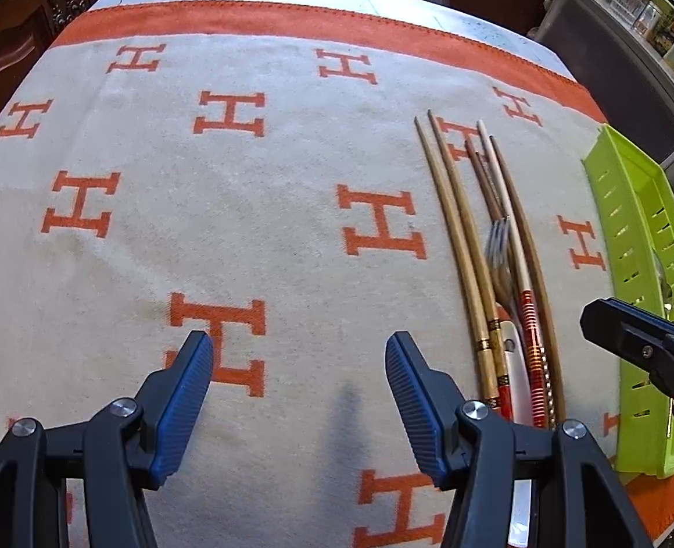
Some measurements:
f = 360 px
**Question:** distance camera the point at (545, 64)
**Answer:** Around 376 millimetres.

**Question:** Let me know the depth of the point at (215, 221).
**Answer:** Around 176 millimetres.

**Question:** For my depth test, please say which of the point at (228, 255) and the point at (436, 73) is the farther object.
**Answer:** The point at (436, 73).

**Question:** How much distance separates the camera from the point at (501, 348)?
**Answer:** Around 174 millimetres.

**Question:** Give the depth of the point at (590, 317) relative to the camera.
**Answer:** Around 130 millimetres.

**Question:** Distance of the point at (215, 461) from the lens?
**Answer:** Around 132 millimetres.

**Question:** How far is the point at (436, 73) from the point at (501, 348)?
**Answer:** Around 240 millimetres.

